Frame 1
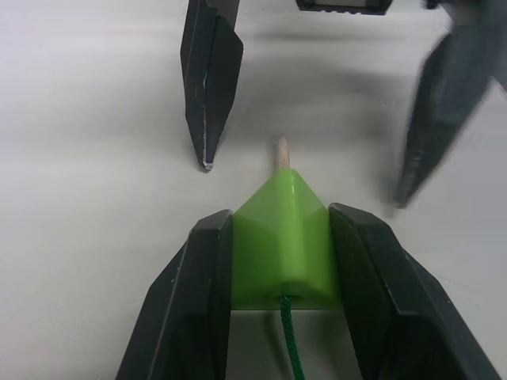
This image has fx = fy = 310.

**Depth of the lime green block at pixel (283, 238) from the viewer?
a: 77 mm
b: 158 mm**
a

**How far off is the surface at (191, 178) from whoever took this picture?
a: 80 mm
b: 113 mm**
b

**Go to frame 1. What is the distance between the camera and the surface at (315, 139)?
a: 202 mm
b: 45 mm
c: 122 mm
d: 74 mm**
c

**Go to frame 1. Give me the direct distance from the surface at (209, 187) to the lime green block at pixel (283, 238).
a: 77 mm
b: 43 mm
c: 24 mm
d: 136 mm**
b

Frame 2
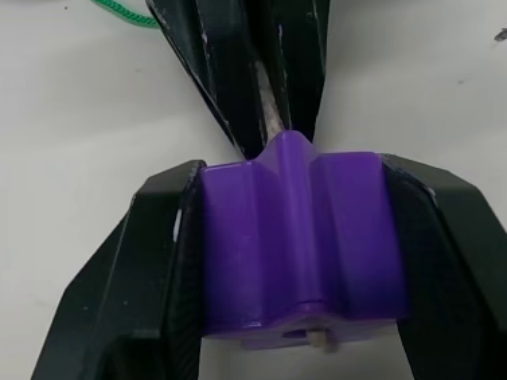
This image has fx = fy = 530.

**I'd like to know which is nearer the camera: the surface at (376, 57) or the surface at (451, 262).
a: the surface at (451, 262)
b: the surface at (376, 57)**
a

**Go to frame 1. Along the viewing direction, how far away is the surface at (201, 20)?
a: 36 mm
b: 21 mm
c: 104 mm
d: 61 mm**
c

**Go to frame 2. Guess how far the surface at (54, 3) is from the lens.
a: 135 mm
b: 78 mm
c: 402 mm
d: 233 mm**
a

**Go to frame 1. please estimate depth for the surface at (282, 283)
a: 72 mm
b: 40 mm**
a

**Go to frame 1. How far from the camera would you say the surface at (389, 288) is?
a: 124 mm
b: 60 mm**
b

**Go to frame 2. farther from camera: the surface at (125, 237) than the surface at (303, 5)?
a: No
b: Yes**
a

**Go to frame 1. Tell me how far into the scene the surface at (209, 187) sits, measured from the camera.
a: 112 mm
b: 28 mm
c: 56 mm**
a

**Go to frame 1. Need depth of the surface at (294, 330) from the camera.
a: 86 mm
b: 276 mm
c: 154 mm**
a

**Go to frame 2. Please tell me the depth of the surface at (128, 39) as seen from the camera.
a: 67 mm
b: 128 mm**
b

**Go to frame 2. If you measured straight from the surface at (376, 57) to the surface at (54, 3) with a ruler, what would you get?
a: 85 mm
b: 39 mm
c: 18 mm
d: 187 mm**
a

